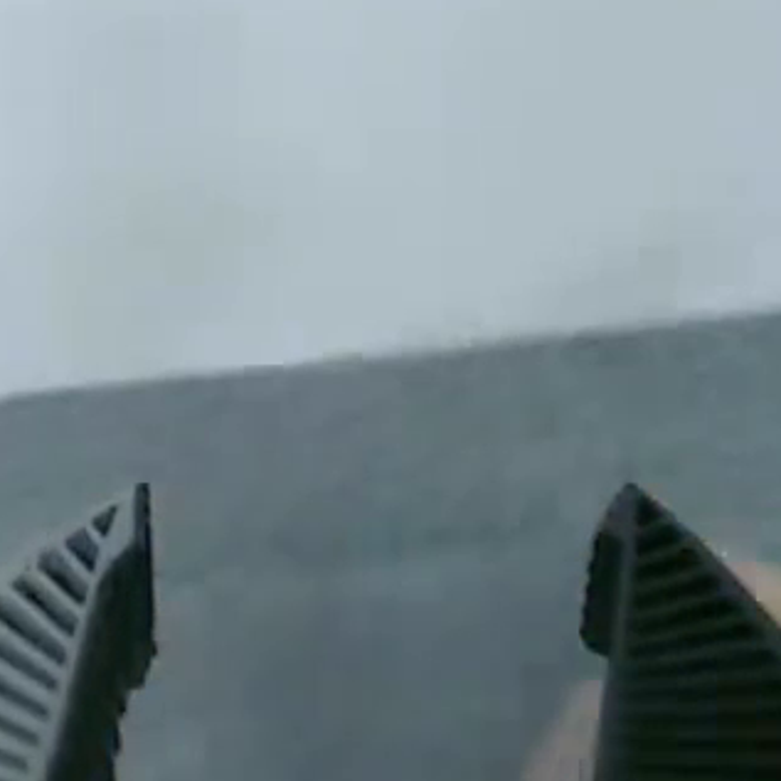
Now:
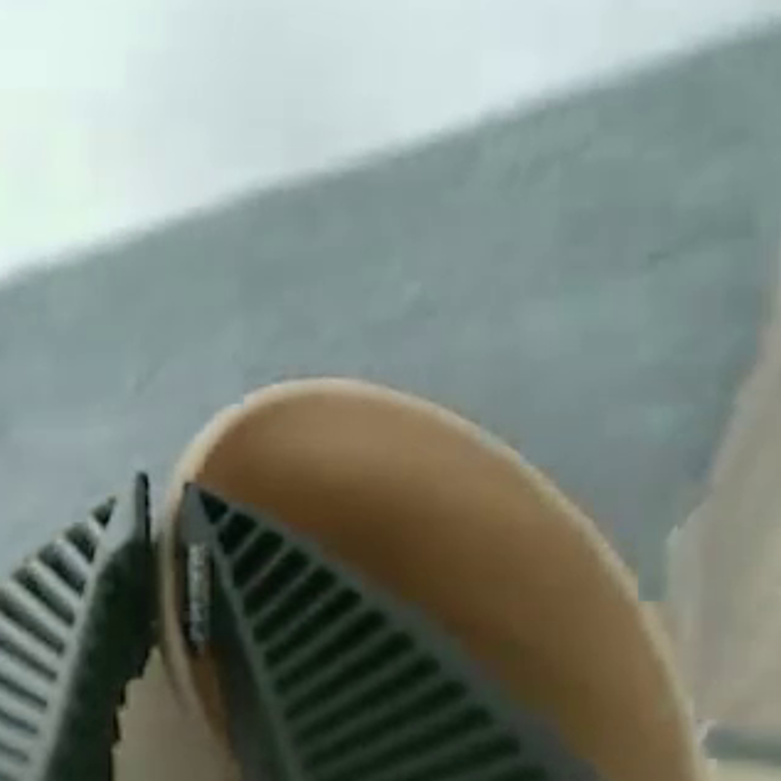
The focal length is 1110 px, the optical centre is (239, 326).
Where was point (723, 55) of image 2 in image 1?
[546, 339]
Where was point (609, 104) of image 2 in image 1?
[435, 365]
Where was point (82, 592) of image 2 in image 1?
on the gripper
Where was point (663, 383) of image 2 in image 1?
[449, 675]
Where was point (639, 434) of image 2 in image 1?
[416, 731]
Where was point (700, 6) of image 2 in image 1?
[533, 289]
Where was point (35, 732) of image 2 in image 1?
on the gripper
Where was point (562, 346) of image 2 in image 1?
[353, 615]
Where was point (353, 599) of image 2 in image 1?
on the gripper
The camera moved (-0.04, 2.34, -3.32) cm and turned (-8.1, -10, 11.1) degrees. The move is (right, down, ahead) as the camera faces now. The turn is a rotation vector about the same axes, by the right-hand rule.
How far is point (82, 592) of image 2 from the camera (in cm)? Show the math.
Same point in image 1: it moves with the camera, so can't triangulate
Estimated depth ≈ 10.9 cm
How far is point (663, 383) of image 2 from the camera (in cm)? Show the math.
Same point in image 1: (449, 675)
Lens distortion: small
With the camera's turn undone = (449, 675) rotated by (8.1, 10, -11.1) degrees = (699, 457)
Parallax in y = 457 - 383 = 74 px
Pixels from centre = 457 - 326 = 131 px
Depth = (focal length × move down - pixels from centre × move ahead) / parallax = (1110 × 2.34 - 131 × (-3.32)) / 74 = (2597.4 - (-434.92)) / 74 = 3032.32 / 74 = 41.0 cm
